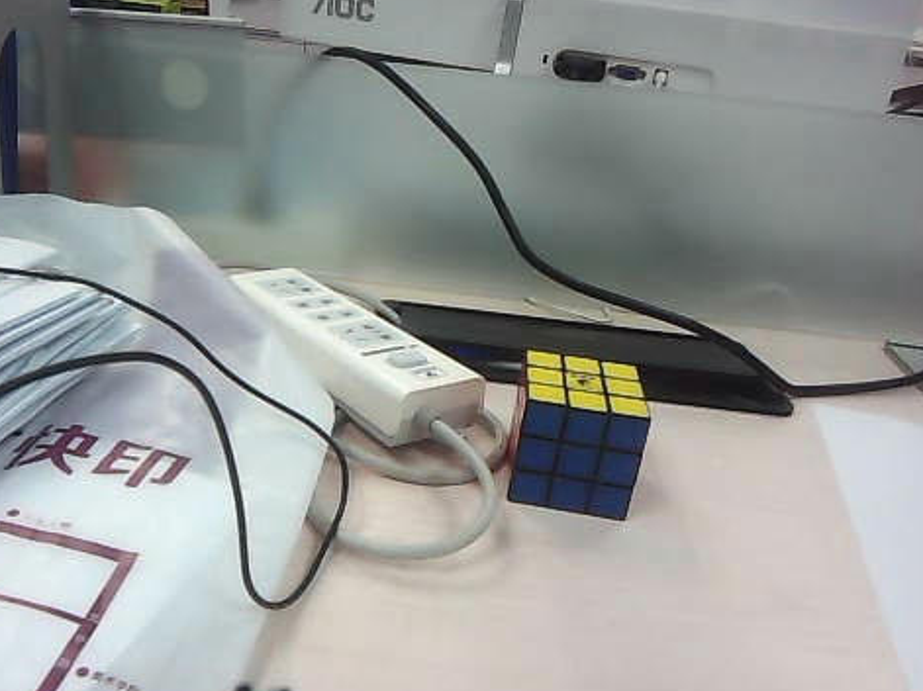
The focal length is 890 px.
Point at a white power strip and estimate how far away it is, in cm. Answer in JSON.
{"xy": [361, 351], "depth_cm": 48.2}
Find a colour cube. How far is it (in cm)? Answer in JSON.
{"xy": [582, 431], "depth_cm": 41.6}
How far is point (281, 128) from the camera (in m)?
0.649
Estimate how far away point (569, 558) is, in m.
0.403
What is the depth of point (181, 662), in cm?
30.1
